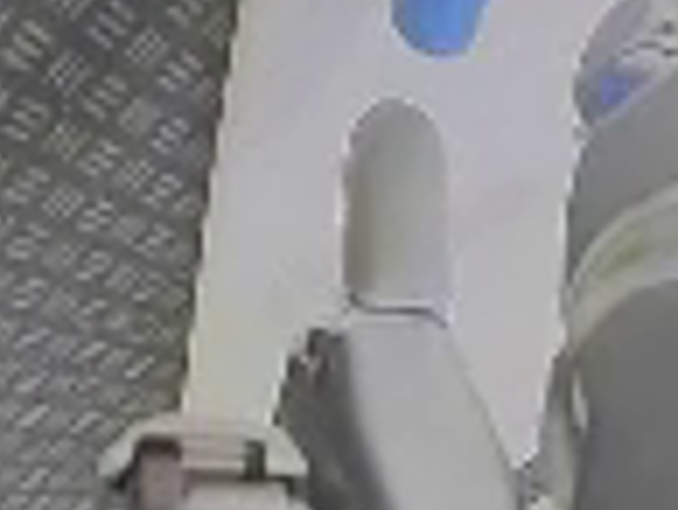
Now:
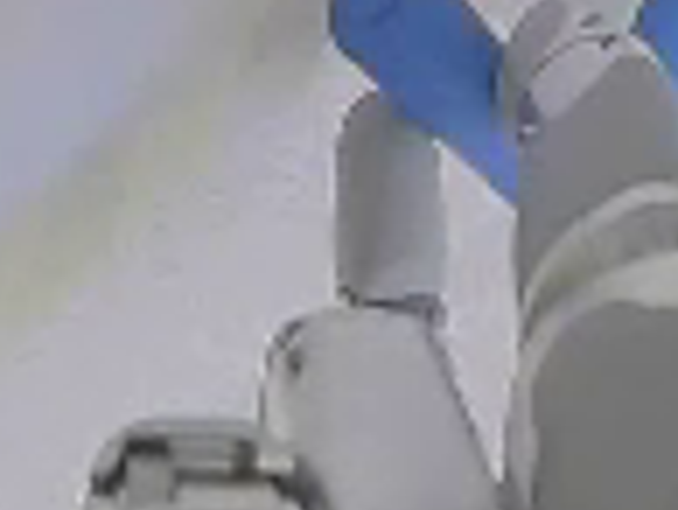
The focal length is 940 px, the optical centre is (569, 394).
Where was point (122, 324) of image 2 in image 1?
[445, 54]
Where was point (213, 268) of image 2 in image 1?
[522, 38]
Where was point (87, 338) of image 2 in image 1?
[420, 50]
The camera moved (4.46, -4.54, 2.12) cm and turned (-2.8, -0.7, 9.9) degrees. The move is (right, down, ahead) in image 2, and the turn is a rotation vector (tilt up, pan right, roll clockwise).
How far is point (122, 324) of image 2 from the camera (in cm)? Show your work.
In image 1: (445, 54)
Lens distortion: too large to triangulate
Depth ≈ 14.8 cm
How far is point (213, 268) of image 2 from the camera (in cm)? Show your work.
In image 1: (522, 38)
Lens distortion: too large to triangulate
Depth ≈ 15.7 cm
